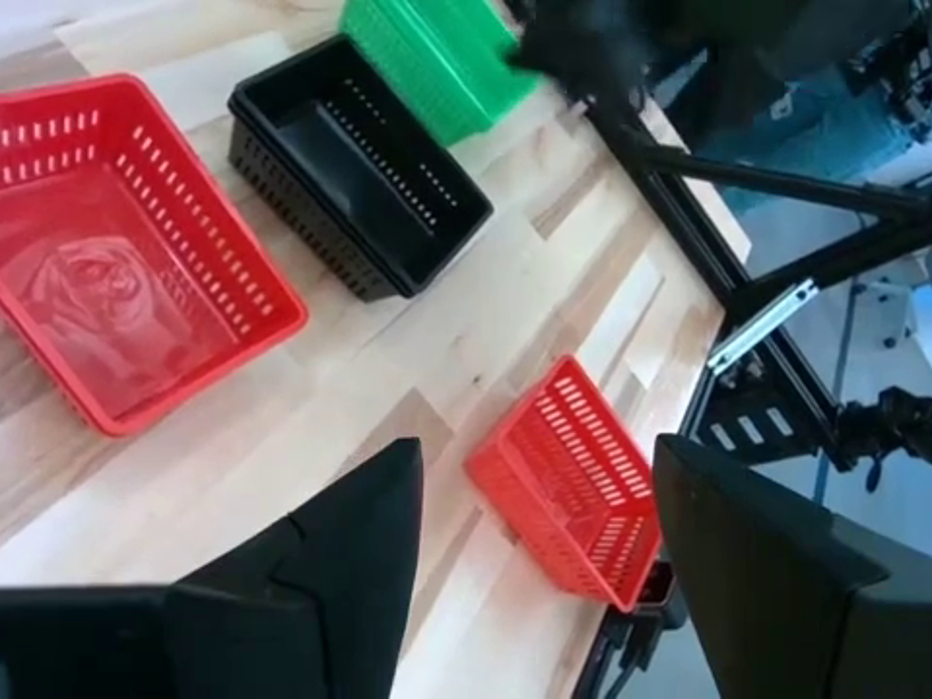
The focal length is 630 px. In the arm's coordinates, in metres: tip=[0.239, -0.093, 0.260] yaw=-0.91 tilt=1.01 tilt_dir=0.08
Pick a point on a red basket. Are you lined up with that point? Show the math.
Red basket: pixel (53, 175)
Where the gripper would land, going straight down: (123, 579)
Error right in the picture ~ -0.079 m
Error up in the picture ~ 0.197 m
Picture right, in the arm's axes = (cos(yaw), sin(yaw)) = (cos(-0.91), sin(-0.91)) = (0.614, -0.790)
Picture up, in the arm's axes = (-sin(yaw), cos(yaw)) = (0.790, 0.614)
Move = error right * picture right + error up * picture up = -0.079 * (0.614, -0.790) + 0.197 * (0.790, 0.614) = (0.107, 0.183) m
Goal = tip + move = (0.239, -0.093) + (0.107, 0.183) = (0.346, 0.090) m
Length of the move = sqrt(0.107**2 + 0.183**2) = 0.212 m
Lined up (within 0.02 m)? 0.212 >= 0.02, so no
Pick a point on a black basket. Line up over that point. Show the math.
Black basket: pixel (338, 156)
Where the gripper would land, going straight down: (123, 579)
Error right in the picture ~ 0.076 m
Error up in the picture ~ 0.296 m
Picture right, in the arm's axes = (cos(yaw), sin(yaw)) = (cos(-0.91), sin(-0.91)) = (0.614, -0.790)
Picture up, in the arm's axes = (-sin(yaw), cos(yaw)) = (0.790, 0.614)
Move = error right * picture right + error up * picture up = 0.076 * (0.614, -0.790) + 0.296 * (0.790, 0.614) = (0.281, 0.122) m
Goal = tip + move = (0.239, -0.093) + (0.281, 0.122) = (0.520, 0.029) m
Length of the move = sqrt(0.281**2 + 0.122**2) = 0.306 m
Already lined up (within 0.02 m)? 0.306 >= 0.02, so no
